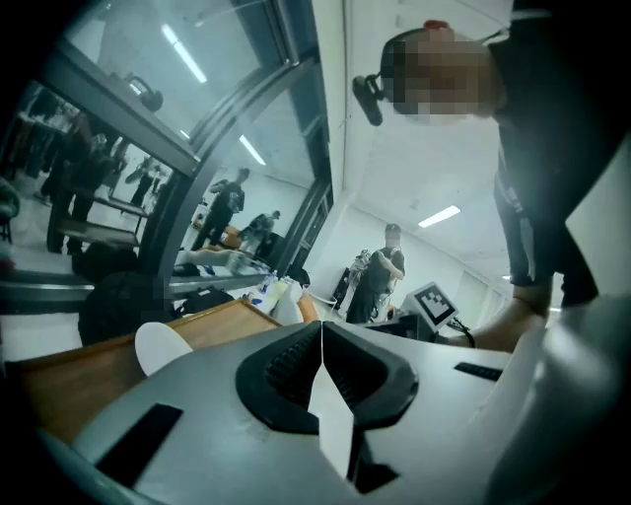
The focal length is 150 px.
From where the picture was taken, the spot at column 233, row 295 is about 40.3 inches away.
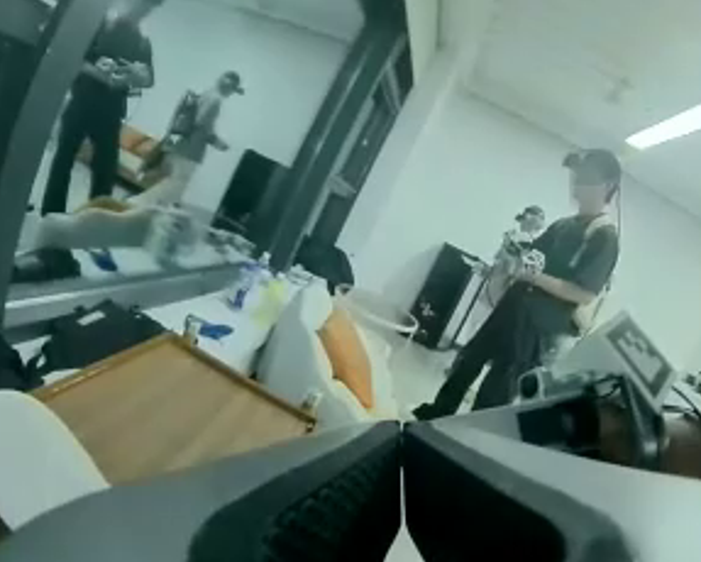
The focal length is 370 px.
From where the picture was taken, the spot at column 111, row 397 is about 16.0 inches away.
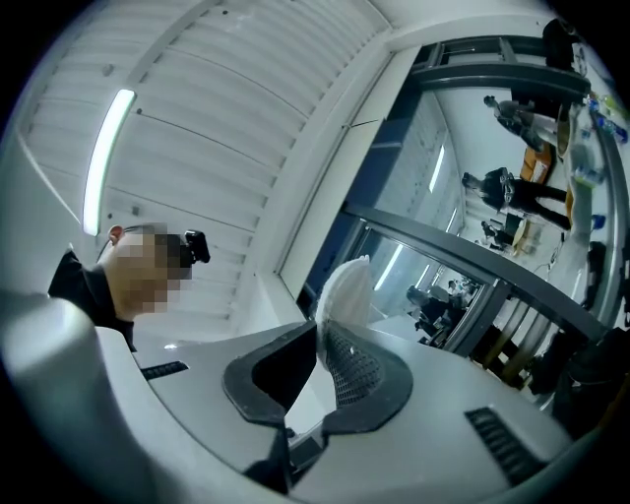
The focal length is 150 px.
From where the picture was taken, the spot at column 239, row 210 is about 55.8 inches away.
